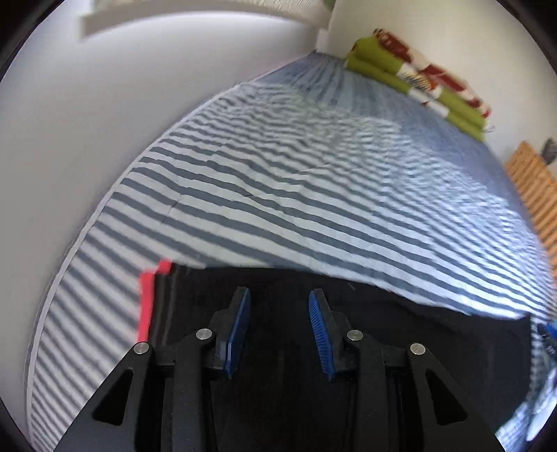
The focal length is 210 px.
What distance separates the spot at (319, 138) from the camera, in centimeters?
Around 34.0 centimeters

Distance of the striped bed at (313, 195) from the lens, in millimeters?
Around 265 millimeters

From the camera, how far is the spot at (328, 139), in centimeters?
Around 34.3 centimeters

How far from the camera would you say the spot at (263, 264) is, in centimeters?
Around 21.2 centimeters

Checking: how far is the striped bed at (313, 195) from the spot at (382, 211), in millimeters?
Around 103 millimeters

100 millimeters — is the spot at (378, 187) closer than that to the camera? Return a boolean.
False

